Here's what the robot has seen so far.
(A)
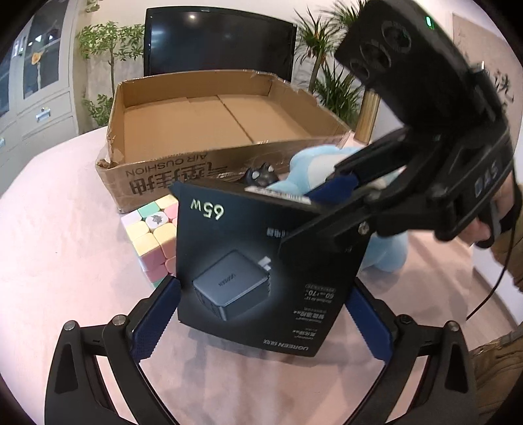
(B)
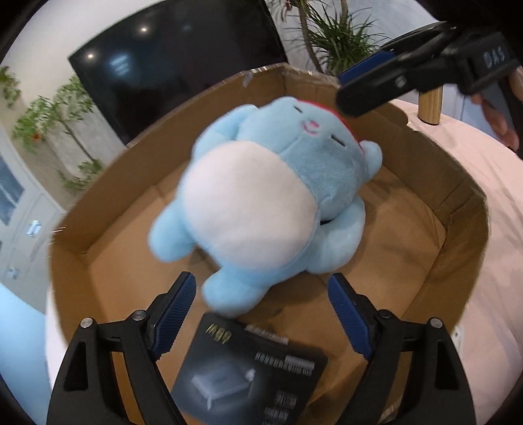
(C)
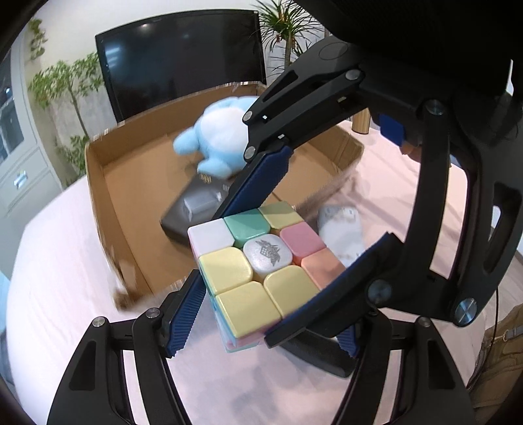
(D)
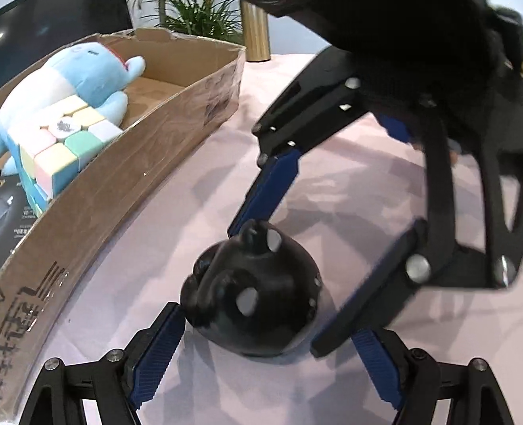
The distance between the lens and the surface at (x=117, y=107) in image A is 244 mm.
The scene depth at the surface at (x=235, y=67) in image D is 217 mm.
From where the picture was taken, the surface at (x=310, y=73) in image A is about 1266 mm away.
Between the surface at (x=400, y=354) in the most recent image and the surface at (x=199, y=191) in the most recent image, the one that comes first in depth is the surface at (x=400, y=354) in the most recent image.
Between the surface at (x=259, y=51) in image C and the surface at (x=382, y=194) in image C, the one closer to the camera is the surface at (x=382, y=194) in image C.
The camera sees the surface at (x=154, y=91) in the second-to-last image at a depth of 836 mm.
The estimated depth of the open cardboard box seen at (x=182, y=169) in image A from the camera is 213 mm.
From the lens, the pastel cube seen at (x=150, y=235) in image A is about 132 mm away.
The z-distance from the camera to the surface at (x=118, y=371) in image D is 60 mm.
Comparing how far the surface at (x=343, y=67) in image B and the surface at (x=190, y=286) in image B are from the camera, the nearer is the surface at (x=190, y=286) in image B.
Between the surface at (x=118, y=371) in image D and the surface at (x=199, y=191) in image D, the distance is 161 mm.
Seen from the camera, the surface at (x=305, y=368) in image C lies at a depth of 167 mm.
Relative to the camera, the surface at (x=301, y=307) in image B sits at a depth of 162 mm.
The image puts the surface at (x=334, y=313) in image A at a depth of 101 mm.
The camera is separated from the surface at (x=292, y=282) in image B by 168 mm.
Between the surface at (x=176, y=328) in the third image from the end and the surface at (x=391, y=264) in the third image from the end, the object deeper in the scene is the surface at (x=391, y=264) in the third image from the end.
